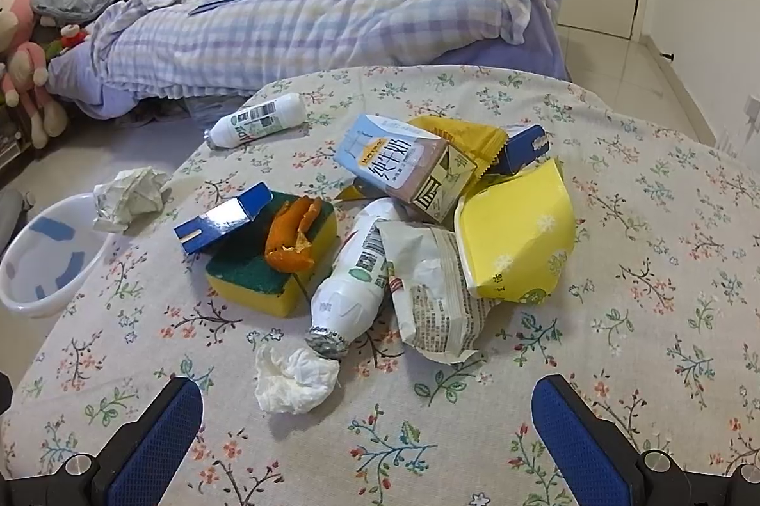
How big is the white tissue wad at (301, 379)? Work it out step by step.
Physical size: about 4.2 cm
Edge pixels: (257, 377), (335, 382)
Apparent size = sqrt((335 - 257)^2 + (382 - 377)^2) = 78 px
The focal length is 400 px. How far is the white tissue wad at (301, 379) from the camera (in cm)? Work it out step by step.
Distance = focal length * physical size / apparent size = 400 * 4.2 / 78 = 21.5 cm
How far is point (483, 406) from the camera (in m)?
0.199
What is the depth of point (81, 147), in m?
1.213
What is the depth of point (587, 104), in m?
0.393
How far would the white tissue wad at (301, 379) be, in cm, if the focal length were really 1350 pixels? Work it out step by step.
Distance = focal length * physical size / apparent size = 1350 * 4.2 / 78 = 72.7 cm
